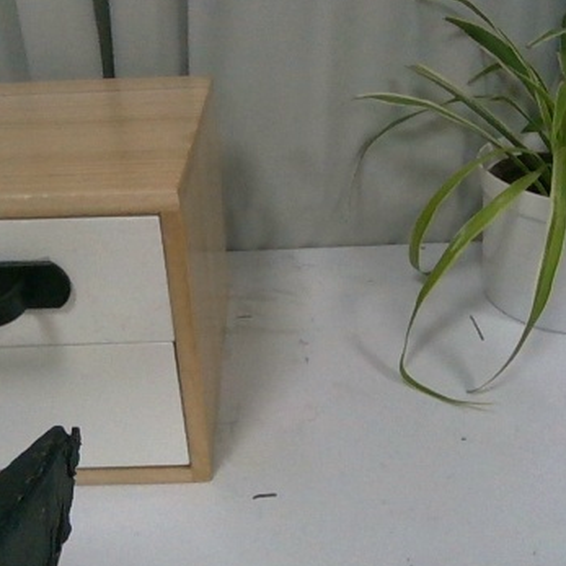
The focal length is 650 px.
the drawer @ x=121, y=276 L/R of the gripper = left
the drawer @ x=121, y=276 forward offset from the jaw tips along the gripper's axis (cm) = 23
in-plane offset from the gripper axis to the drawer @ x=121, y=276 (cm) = left 8 and down 10
